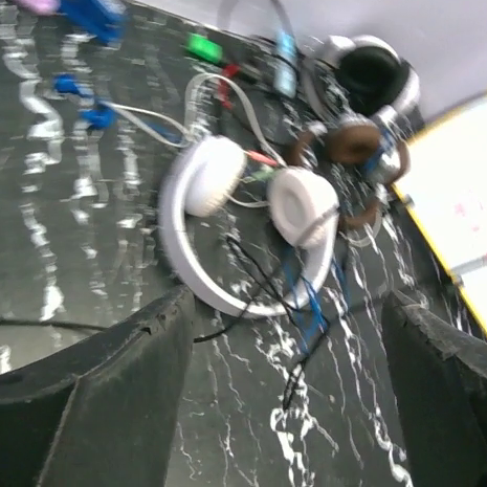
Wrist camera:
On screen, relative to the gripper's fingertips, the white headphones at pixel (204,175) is higher.
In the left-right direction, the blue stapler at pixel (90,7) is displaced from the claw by 20.5 cm left.
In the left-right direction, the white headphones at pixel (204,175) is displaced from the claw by 7.9 cm left.
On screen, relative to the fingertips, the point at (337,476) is lower.
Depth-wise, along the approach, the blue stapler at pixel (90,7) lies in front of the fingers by 39.3 cm.
